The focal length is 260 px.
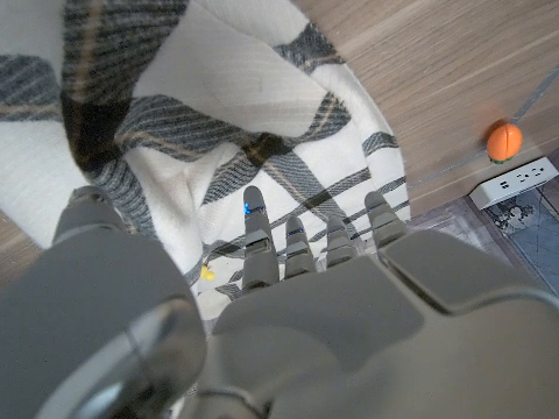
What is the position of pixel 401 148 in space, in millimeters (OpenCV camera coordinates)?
(154, -71, 341)

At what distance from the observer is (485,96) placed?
0.305 meters

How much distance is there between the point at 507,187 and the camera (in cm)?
62.5

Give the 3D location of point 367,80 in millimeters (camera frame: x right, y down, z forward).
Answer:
(71, -96, 218)

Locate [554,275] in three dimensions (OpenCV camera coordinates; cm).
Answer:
(61.0, 13.5, 60.8)

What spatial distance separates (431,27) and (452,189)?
50.3 cm

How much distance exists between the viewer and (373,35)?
183mm

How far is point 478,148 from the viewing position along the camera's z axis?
0.438 meters

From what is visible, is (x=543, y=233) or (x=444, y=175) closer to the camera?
(x=444, y=175)

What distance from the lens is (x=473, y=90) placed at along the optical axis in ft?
0.943

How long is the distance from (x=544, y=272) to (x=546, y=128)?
0.325 m

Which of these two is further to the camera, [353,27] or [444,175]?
[444,175]

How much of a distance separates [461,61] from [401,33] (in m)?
0.089

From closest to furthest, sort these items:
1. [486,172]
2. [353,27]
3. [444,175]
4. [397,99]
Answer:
[353,27]
[397,99]
[444,175]
[486,172]

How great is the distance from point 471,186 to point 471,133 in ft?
1.097

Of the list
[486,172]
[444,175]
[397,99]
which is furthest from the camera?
[486,172]

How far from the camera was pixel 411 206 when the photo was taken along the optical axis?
621 millimetres

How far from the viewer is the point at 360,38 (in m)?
0.181

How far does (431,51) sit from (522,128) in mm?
339

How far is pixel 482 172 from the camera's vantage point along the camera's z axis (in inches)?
22.88

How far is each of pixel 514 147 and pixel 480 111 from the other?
4.15 inches

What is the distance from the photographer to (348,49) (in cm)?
18.5

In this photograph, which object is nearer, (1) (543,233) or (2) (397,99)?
(2) (397,99)
